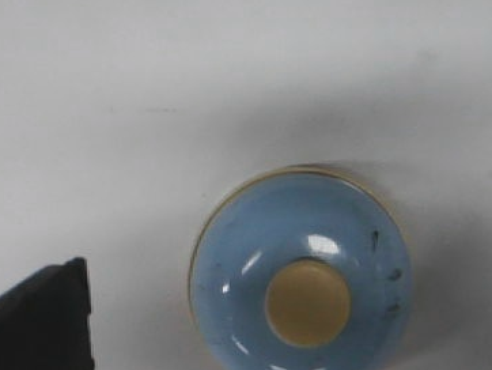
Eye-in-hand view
[request] the top button how wide
Answer in a sentence.
[reply] My estimate is 2.0 centimeters.
